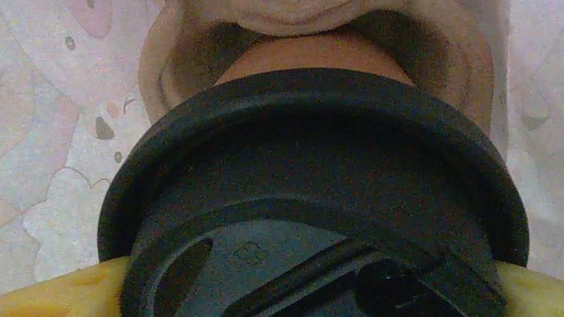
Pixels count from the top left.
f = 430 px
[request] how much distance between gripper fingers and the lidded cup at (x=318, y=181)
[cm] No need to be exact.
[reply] Roughly 4cm
